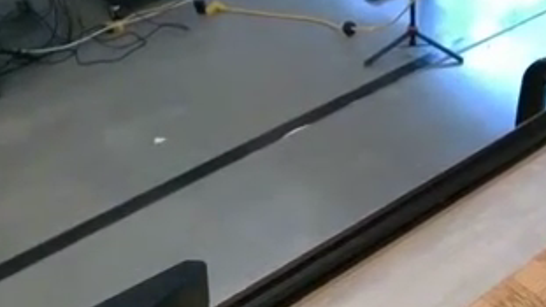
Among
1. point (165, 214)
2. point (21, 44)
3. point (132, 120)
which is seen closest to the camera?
point (165, 214)

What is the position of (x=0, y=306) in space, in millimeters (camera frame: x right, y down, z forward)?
(-743, 423, 1617)

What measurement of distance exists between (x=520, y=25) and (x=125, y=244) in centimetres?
193.9

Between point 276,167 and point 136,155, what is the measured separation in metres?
0.538

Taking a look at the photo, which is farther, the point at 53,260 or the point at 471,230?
the point at 53,260

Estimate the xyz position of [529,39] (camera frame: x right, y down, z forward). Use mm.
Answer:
(1121, -500, 2408)

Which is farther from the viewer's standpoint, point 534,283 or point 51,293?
point 51,293

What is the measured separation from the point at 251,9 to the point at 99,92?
92.7 centimetres

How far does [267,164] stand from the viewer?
194.8 centimetres

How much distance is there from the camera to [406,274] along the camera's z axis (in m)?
0.399

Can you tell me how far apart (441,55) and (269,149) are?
906mm

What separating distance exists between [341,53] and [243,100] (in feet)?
1.689

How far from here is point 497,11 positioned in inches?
104.37

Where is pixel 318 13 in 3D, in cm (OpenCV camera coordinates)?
(23.5, -69.4, 286.8)

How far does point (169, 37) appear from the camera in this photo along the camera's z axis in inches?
113.14

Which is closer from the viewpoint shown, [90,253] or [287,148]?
[90,253]

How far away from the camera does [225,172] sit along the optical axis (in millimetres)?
1940

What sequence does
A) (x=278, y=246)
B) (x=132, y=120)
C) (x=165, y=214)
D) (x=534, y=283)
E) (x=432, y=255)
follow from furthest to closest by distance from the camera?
(x=132, y=120) > (x=165, y=214) > (x=278, y=246) > (x=432, y=255) > (x=534, y=283)

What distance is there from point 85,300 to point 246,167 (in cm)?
66.5

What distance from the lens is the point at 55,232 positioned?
72.23 inches

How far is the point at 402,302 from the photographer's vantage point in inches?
14.94

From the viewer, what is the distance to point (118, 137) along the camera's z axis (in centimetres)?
222.8

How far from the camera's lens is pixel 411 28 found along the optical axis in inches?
100.35
